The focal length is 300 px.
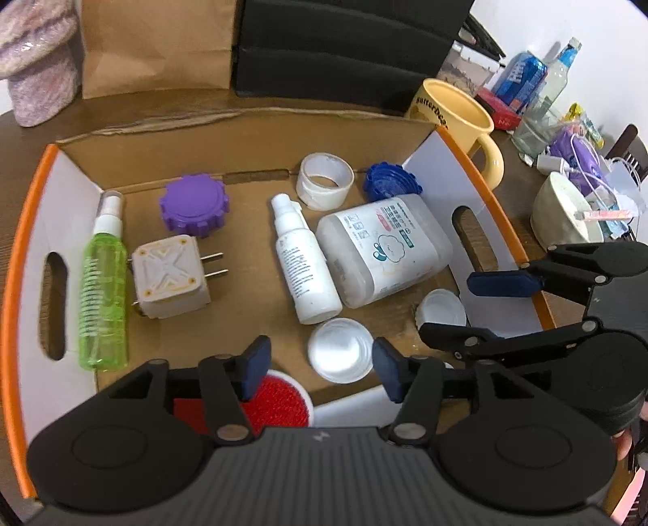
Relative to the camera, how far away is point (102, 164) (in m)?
0.180

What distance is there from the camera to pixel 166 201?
19.9 centimetres

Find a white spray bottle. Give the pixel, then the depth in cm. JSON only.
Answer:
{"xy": [301, 259], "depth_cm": 19.5}

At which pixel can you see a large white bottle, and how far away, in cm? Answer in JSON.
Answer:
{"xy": [384, 250], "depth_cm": 19.2}

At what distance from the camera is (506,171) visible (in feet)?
1.246

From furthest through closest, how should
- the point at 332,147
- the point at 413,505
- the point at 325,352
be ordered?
1. the point at 332,147
2. the point at 325,352
3. the point at 413,505

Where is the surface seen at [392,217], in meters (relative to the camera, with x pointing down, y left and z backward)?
(-0.037, -0.049, -0.207)

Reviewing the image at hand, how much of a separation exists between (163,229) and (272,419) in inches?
6.24

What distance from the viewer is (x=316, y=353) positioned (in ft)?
0.603

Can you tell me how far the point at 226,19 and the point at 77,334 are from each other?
335mm

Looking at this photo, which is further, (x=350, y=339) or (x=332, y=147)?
(x=332, y=147)

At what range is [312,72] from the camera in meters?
0.302

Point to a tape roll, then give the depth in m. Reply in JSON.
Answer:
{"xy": [324, 180], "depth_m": 0.251}

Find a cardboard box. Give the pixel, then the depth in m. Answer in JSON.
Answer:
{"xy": [243, 133], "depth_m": 0.210}

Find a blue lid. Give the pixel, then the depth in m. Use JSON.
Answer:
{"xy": [391, 182], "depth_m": 0.260}

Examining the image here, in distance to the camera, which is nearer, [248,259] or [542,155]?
[248,259]

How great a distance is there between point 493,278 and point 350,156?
163mm

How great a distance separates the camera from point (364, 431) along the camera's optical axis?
60mm

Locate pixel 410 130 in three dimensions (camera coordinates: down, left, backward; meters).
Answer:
(-0.129, -0.081, -0.248)

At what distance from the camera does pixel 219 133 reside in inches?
7.98

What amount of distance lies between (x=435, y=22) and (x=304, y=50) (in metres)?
0.164

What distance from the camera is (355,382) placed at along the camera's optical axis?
189mm

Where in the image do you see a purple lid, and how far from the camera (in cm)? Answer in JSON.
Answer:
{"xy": [195, 204], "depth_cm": 20.3}
